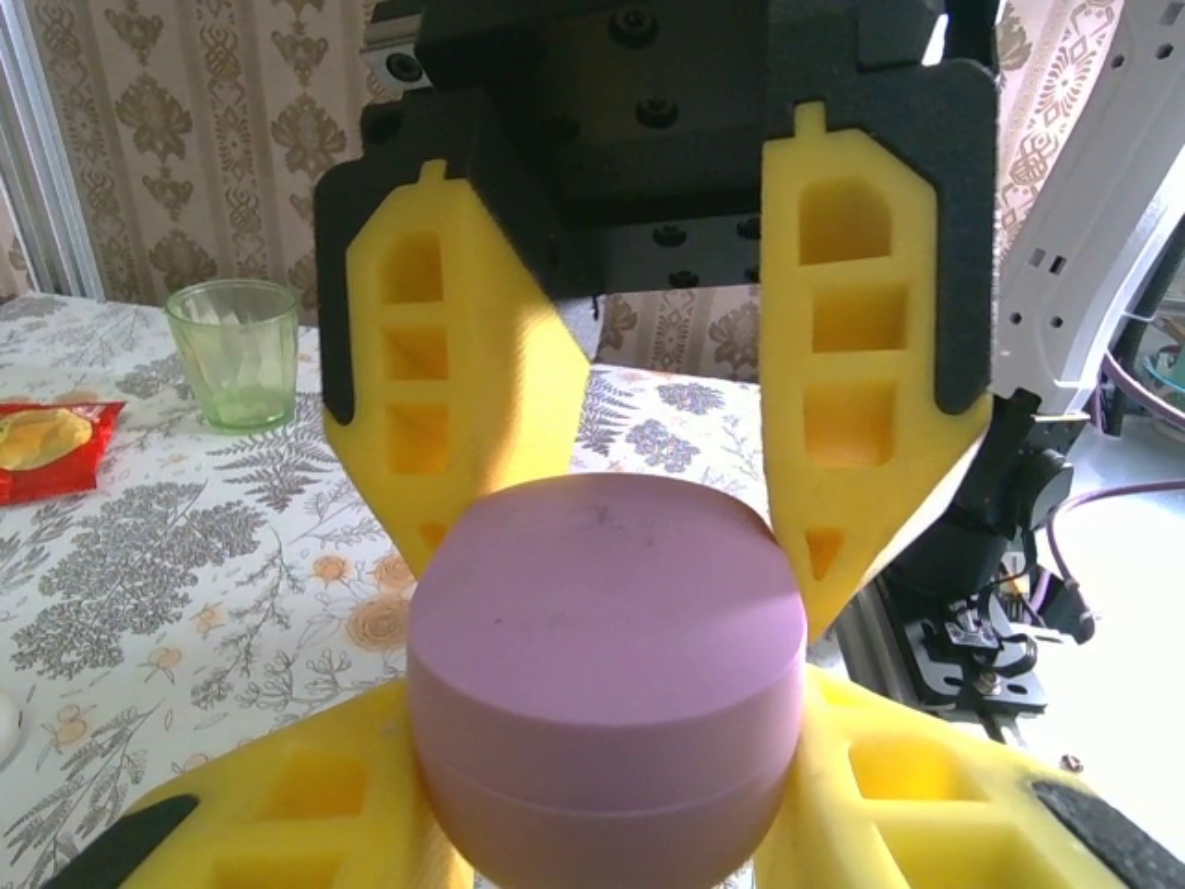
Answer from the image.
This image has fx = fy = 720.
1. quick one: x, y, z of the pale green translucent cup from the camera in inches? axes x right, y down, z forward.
(-9.3, -3.0, 18.4)
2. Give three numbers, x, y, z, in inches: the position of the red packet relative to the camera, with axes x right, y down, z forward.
(-13.8, -0.1, 18.0)
